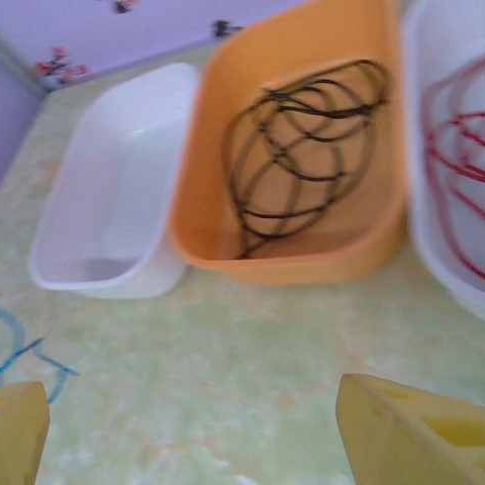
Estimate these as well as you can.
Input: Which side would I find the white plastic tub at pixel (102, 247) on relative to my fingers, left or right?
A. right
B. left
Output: B
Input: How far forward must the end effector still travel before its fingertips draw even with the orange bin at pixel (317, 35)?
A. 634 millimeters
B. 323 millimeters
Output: B
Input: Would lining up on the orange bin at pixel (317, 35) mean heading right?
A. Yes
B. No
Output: A
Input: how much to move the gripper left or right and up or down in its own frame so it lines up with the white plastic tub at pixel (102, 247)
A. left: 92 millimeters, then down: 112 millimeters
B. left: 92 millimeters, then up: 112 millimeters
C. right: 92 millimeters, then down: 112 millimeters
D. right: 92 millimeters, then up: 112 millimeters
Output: A
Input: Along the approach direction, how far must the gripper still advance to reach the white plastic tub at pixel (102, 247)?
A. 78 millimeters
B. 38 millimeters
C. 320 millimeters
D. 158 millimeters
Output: C
